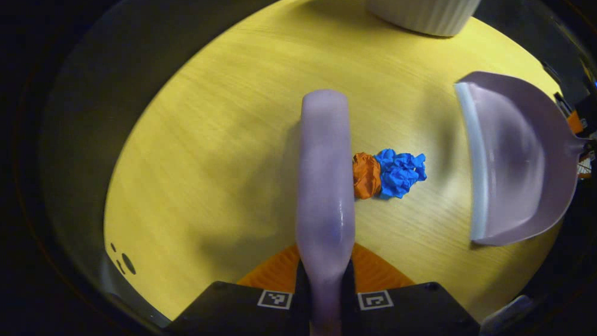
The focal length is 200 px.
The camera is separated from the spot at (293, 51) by 19.9 centimeters.
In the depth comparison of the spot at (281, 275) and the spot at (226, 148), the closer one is the spot at (281, 275).
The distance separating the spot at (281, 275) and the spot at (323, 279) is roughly 2.4 centimeters.
